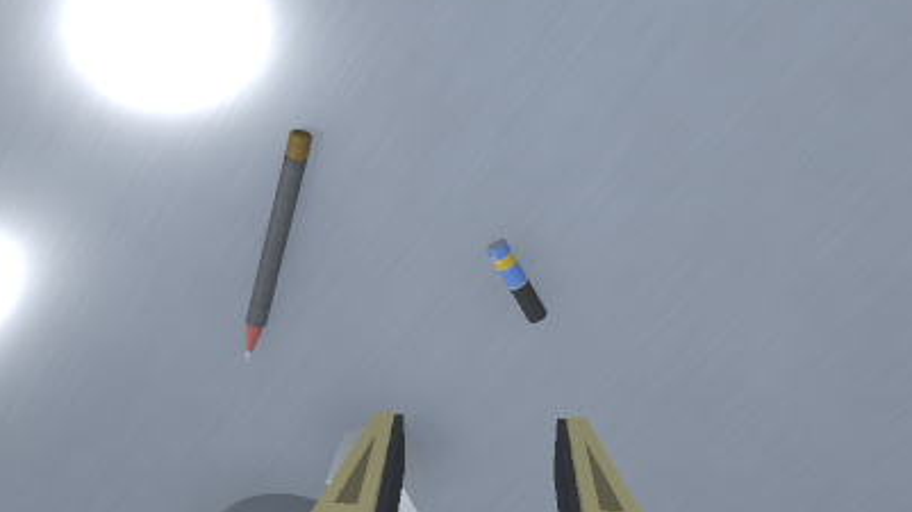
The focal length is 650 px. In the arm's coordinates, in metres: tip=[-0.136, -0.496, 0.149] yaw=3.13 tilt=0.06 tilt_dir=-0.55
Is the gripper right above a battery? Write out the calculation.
Battery: pixel (517, 281)
Spot straight below the gripper: (503, 170)
Gap right in the image ~ 0.009 m
Gap up in the image ~ -0.052 m
Image right, in the arm's axes = (cos(yaw), sin(yaw)) = (cos(3.13), sin(3.13)) = (-1.000, 0.012)
Image up, in the arm's axes = (-sin(yaw), cos(yaw)) = (-0.012, -1.000)
Move = gap right * image right + gap up * image up = 0.009 * (-1.000, 0.012) + (-0.052) * (-0.012, -1.000) = (-0.008, 0.052) m
Target = tip + move = (-0.136, -0.496) + (-0.008, 0.052) = (-0.144, -0.444) m
Distance to move = sqrt((-0.008)**2 + 0.052**2) = 0.053 m
Lined up (within 0.02 m)? 0.053 >= 0.02, so no
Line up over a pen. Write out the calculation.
Pen: pixel (278, 233)
Spot straight below the gripper: (503, 170)
Gap right in the image ~ -0.107 m
Gap up in the image ~ -0.032 m
Image right, in the arm's axes = (cos(yaw), sin(yaw)) = (cos(3.13), sin(3.13)) = (-1.000, 0.012)
Image up, in the arm's axes = (-sin(yaw), cos(yaw)) = (-0.012, -1.000)
Move = gap right * image right + gap up * image up = -0.107 * (-1.000, 0.012) + (-0.032) * (-0.012, -1.000) = (0.107, 0.031) m
Target = tip + move = (-0.136, -0.496) + (0.107, 0.031) = (-0.029, -0.465) m
Distance to move = sqrt(0.107**2 + 0.031**2) = 0.111 m
Lined up already (within 0.02 m)? 0.111 >= 0.02, so no
